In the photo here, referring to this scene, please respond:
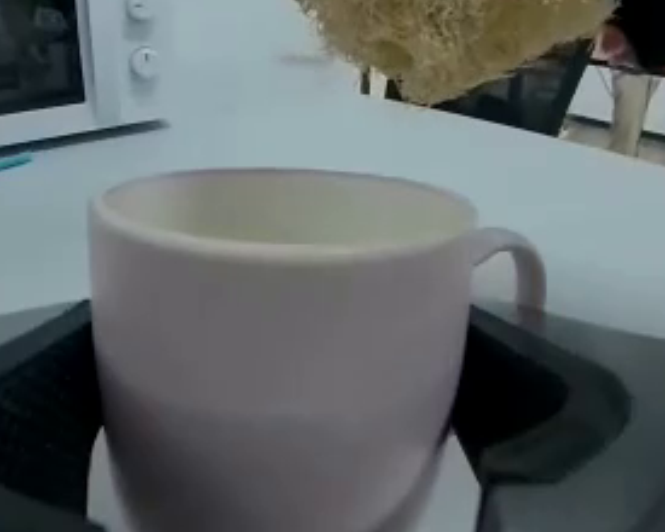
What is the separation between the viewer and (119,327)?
77 millimetres

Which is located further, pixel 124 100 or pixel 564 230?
pixel 124 100

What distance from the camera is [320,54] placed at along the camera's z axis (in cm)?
108.9

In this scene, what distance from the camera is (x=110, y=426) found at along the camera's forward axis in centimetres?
9.9

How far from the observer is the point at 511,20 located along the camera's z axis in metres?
0.073

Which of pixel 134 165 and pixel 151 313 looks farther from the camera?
pixel 134 165

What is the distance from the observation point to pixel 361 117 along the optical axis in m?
0.532

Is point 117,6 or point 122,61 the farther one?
point 122,61

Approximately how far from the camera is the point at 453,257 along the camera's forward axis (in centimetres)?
7.9

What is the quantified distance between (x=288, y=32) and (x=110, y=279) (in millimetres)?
1145

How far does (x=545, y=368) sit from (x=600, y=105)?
361.9 centimetres

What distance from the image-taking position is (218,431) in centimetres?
7.8

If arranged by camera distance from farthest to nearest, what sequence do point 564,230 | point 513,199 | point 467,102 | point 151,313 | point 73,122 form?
point 467,102
point 73,122
point 513,199
point 564,230
point 151,313

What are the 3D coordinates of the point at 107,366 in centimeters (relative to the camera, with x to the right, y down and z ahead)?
(-5.4, 2.9, 8.6)

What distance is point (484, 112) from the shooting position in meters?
0.739

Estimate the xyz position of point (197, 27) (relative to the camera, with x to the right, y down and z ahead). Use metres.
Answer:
(-0.352, -0.606, 0.763)

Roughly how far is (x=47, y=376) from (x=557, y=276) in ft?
0.838

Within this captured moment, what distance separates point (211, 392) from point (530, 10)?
0.377 ft

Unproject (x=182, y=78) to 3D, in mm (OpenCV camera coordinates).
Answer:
(-396, -476, 814)

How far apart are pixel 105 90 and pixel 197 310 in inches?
17.03

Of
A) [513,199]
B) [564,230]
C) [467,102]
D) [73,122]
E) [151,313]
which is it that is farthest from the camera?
[467,102]

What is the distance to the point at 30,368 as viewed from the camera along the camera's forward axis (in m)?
0.072

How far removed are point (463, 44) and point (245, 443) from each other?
0.100 meters
